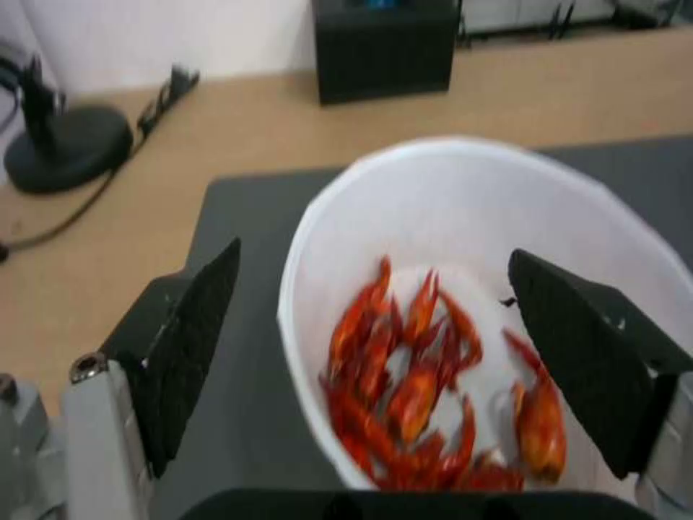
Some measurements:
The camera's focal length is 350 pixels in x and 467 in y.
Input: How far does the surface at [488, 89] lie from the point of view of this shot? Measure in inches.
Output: Close to 21.9 inches.
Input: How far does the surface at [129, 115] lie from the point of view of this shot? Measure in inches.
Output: Roughly 21.8 inches from the viewpoint.
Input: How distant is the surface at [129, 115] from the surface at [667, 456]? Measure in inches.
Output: roughly 26.1 inches
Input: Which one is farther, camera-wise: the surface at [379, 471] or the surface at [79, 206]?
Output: The surface at [79, 206].
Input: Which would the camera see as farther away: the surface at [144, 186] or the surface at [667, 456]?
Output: The surface at [144, 186], it's more distant.
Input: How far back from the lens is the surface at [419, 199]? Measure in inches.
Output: That's 11.5 inches.
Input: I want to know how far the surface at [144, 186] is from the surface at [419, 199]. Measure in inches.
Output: They're about 13.9 inches apart.
